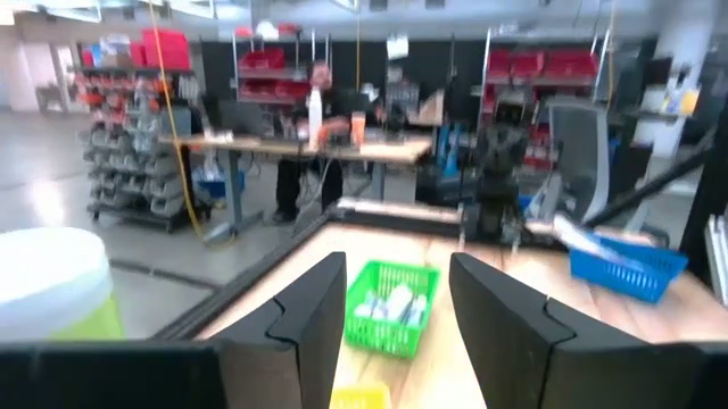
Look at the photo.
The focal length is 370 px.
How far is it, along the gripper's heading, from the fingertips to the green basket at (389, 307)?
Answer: 33.2 cm
